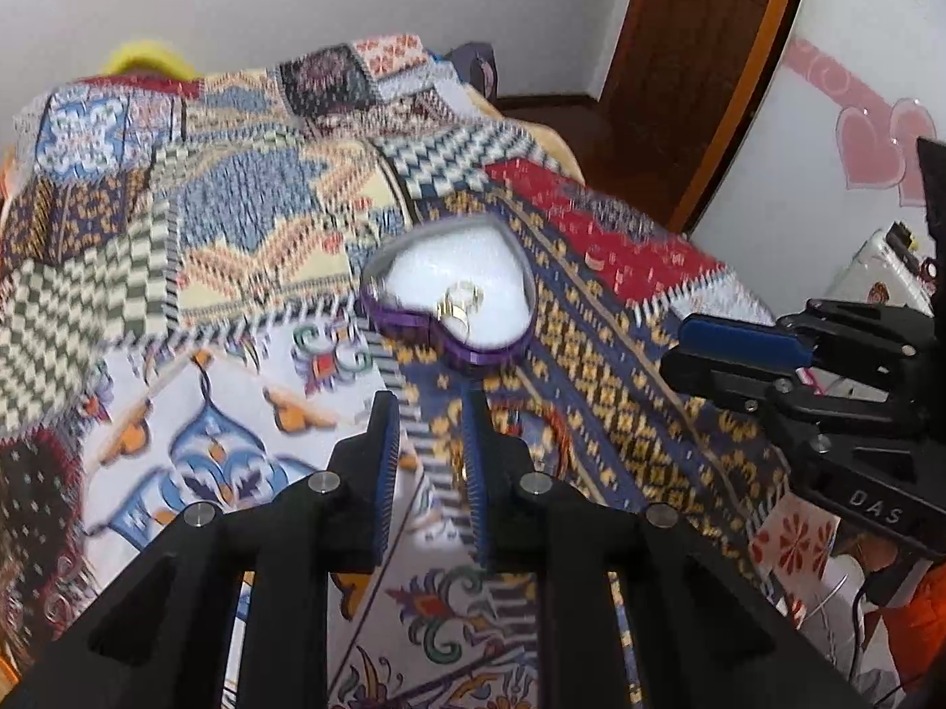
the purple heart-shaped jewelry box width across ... 0.095 m.
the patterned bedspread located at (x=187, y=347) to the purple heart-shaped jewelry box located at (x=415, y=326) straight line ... 0.133 m.
